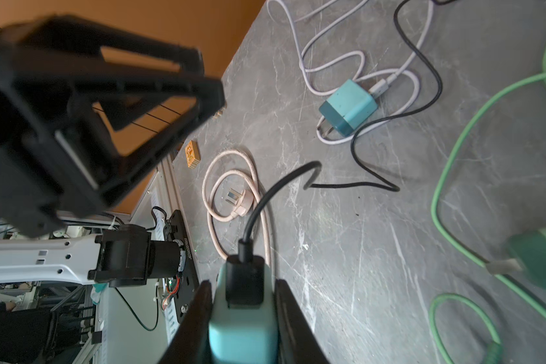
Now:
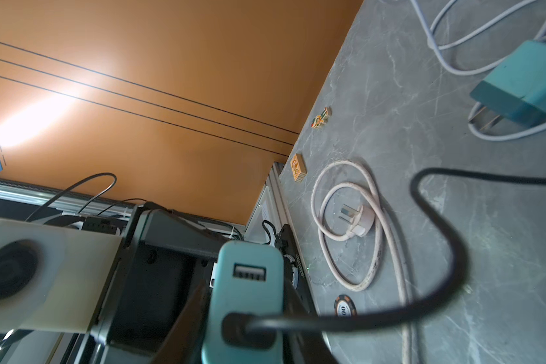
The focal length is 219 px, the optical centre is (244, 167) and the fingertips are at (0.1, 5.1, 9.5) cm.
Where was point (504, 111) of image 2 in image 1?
[335, 124]
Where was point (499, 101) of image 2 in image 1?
[332, 117]
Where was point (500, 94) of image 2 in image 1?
[333, 112]
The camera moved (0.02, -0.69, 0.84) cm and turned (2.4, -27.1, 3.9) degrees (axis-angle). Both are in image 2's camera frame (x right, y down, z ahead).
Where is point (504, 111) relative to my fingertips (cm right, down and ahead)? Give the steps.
In image 1: (335, 124)
Lens distortion: small, but non-square pixels can throw off triangulation
Estimated depth ≈ 16.2 cm
Right of the camera ≈ 19.3 cm
Down from the camera ≈ -3.9 cm
Offset = (right, down, depth) - fingertips = (19.3, -3.9, 16.2) - (0.1, 5.1, 9.5) = (19.2, -9.0, 6.7) cm
If I closed now, would that point be between the fingertips? no
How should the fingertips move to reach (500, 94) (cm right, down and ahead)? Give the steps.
In image 1: (333, 112)
Lens distortion: small, but non-square pixels can throw off triangulation
Estimated depth ≈ 16.6 cm
Right of the camera ≈ 19.5 cm
Down from the camera ≈ -5.1 cm
Offset = (right, down, depth) - fingertips = (19.5, -5.1, 16.6) - (0.1, 5.1, 9.5) = (19.4, -10.2, 7.1) cm
If I closed now, would that point be between the fingertips? no
